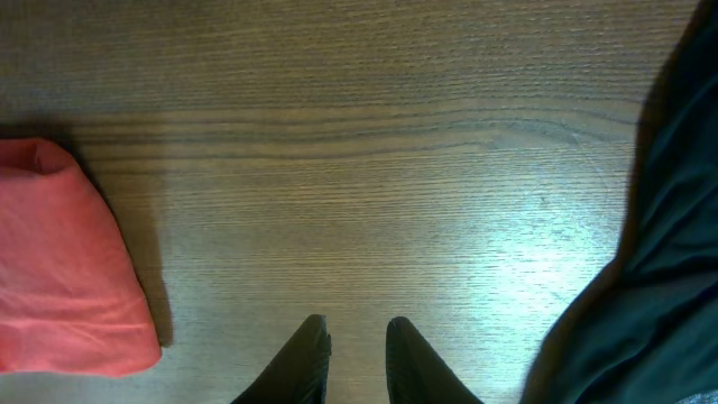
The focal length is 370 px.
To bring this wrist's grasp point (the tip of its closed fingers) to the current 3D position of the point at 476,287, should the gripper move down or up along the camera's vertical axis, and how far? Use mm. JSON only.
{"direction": "down", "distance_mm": 21}

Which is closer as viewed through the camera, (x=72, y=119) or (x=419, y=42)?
(x=419, y=42)

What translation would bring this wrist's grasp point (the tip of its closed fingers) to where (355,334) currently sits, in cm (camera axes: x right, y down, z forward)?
(0.0, 6.0, 16.3)

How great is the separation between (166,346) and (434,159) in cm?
24.2

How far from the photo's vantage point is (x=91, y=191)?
213 millimetres

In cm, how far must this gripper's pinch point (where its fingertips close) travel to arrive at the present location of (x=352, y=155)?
12.7

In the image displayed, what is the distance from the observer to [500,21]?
175mm

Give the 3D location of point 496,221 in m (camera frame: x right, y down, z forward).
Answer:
(0.083, 0.012, 0.216)

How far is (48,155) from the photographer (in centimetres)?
20.1

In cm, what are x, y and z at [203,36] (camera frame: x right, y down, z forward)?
(-7.9, -8.5, 18.7)

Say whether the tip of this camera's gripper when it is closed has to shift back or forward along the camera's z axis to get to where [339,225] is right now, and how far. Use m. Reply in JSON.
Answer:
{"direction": "forward", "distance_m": 0.130}

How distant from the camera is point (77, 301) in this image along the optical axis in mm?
226

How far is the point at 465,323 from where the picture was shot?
0.247m

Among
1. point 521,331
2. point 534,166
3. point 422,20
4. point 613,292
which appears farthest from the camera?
point 521,331

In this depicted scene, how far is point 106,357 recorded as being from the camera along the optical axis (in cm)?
25.3

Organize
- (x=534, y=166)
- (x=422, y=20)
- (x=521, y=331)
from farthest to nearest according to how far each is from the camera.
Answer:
(x=521, y=331), (x=534, y=166), (x=422, y=20)

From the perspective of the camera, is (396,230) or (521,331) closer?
(396,230)

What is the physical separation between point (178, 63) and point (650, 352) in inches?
12.71

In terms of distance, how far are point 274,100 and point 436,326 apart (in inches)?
7.09

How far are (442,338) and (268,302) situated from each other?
0.124m

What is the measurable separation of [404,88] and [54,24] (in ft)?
0.615

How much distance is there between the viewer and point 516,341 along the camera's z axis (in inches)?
9.84

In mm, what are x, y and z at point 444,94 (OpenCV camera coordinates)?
(47, -55, 190)

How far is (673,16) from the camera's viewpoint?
0.554 ft

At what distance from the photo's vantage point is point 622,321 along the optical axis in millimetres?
219

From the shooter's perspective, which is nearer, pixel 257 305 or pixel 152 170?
pixel 152 170

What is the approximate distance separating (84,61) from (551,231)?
28.1 cm
